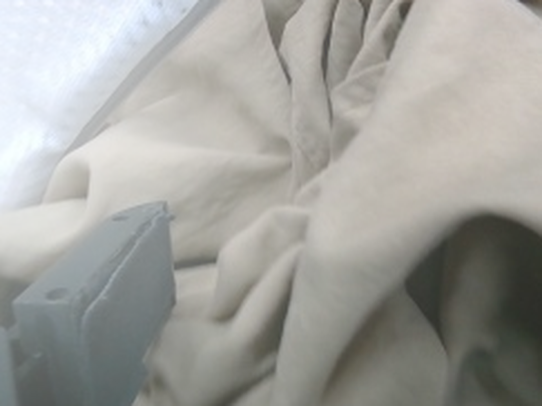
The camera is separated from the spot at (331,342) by 74 mm.
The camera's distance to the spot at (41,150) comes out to 226 mm.
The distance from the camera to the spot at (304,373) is 75 mm.
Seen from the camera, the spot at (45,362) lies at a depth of 69 mm.
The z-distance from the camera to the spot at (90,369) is 70 mm.
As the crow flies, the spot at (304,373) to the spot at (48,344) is 37 mm.
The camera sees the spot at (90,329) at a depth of 70 mm.
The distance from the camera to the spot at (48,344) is 69 mm.
